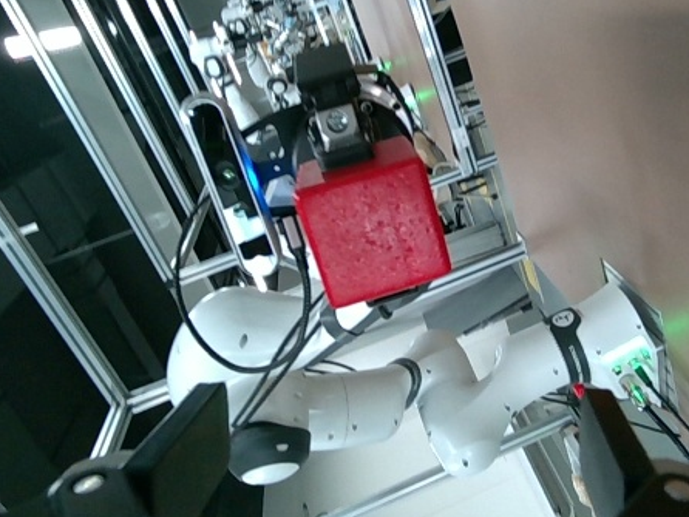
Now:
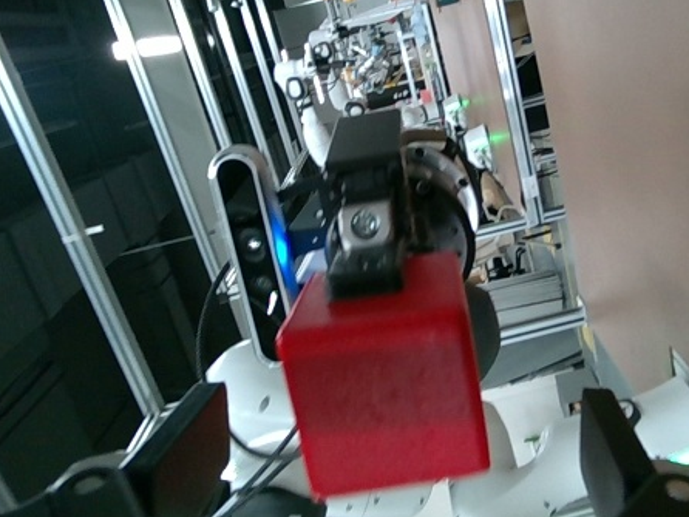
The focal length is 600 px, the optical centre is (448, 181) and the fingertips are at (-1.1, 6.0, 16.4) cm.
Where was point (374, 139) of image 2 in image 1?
[332, 62]
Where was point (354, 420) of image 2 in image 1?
[355, 245]
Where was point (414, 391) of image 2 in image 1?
[394, 219]
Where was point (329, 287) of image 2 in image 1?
[322, 162]
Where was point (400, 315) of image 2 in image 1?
[378, 168]
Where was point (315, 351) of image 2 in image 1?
[322, 199]
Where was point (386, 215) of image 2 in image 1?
[352, 114]
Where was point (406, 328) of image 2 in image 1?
[383, 175]
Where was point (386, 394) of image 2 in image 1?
[375, 224]
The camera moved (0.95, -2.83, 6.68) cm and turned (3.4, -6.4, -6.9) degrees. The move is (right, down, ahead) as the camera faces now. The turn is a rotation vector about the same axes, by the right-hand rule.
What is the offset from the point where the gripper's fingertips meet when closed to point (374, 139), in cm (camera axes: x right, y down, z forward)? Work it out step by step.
Same point in image 1: (332, 62)
Lens distortion: small
Without the rotation = (332, 62) rotated by (-3.4, 6.4, 6.9) degrees = (414, 91)
Disparity in y = 91 - 139 = -48 px
Pixels from centre = 91 - 181 = -90 px
Depth = (focal length * move down - pixels from centre * move ahead) / disparity = (600 * (-2.83) - (-90) * 6.68) / (-48) = (-1698 - (-601.2)) / (-48) = -1096.8 / (-48) = 22.8 cm
Right of the camera = (x - centre x) * depth / focal length = (374 - 448) * 22.8 / 600 = -2.8 cm
Down from the camera = (y - centre y) * depth / focal length = (139 - 181) * 22.8 / 600 = -1.6 cm
Offset = (right, down, depth) - fingertips = (-2.8, -1.6, 22.8) - (-1.1, 6.0, 16.4) = (-1.7, -7.6, 6.4) cm
Would closing now pinch that exact spot? no
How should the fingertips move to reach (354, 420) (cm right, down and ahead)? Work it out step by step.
Same point in image 1: (355, 245)
Lens distortion: small
Without the rotation = (355, 245) rotated by (-3.4, 6.4, 6.9) degrees = (413, 273)
Disparity in y = 273 - 420 = -147 px
Pixels from centre = 273 - 181 = 92 px
Depth = (focal length * move down - pixels from centre * move ahead) / disparity = (600 * (-2.83) - 92 * 6.68) / (-147) = (-1698 - 614.56) / (-147) = -2312.56 / (-147) = 15.7 cm
Right of the camera = (x - centre x) * depth / focal length = (354 - 448) * 15.7 / 600 = -2.5 cm
Down from the camera = (y - centre y) * depth / focal length = (420 - 181) * 15.7 / 600 = 6.3 cm
Offset = (right, down, depth) - fingertips = (-2.5, 6.3, 15.7) - (-1.1, 6.0, 16.4) = (-1.4, 0.3, -0.7) cm
Would closing now pinch that exact spot? yes
